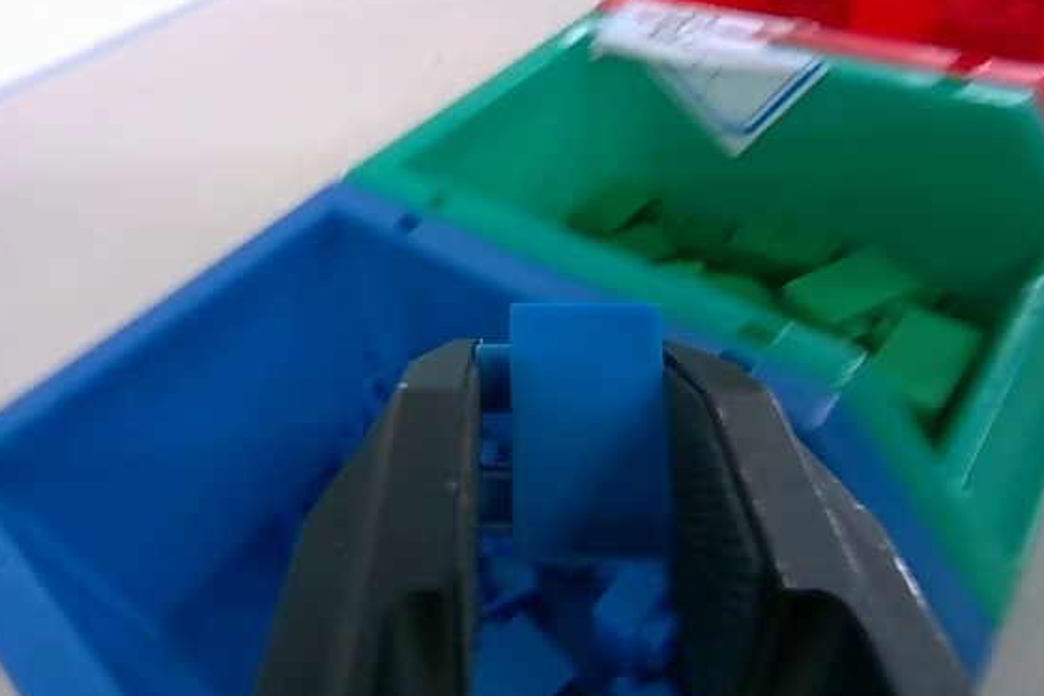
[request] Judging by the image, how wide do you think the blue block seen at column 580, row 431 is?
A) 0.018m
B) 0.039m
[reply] A) 0.018m
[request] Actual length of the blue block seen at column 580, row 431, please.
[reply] 0.030m
